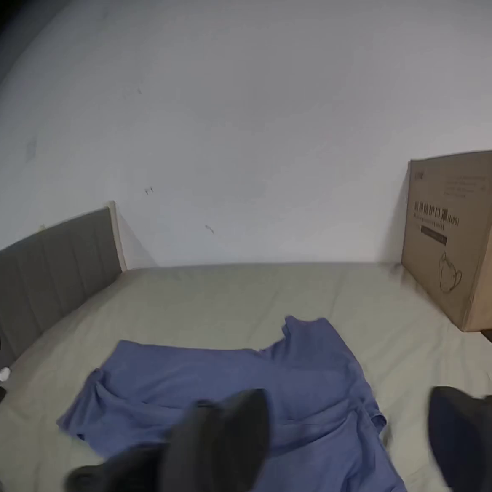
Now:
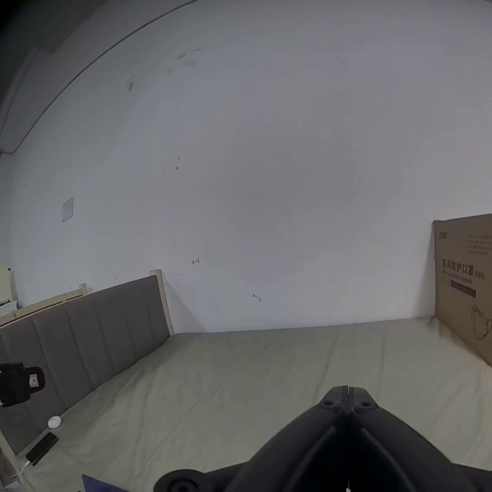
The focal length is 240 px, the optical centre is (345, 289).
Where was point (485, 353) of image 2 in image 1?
[450, 309]
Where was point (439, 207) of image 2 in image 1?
[418, 149]
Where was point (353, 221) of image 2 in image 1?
[321, 151]
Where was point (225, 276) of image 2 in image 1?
[178, 205]
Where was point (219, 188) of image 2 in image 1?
[180, 112]
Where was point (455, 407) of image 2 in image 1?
[407, 365]
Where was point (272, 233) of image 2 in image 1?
[231, 159]
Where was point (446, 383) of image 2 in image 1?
[401, 336]
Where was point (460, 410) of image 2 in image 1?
[412, 369]
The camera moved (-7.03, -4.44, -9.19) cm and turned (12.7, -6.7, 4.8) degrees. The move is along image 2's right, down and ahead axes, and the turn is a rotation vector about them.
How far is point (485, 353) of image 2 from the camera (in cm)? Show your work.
Same point in image 1: (450, 309)
Lens distortion: too large to triangulate
Depth by eye ≈ 72.3 cm
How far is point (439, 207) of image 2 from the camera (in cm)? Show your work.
Same point in image 1: (418, 149)
Lens distortion: too large to triangulate
Depth by eye ≈ 112.6 cm
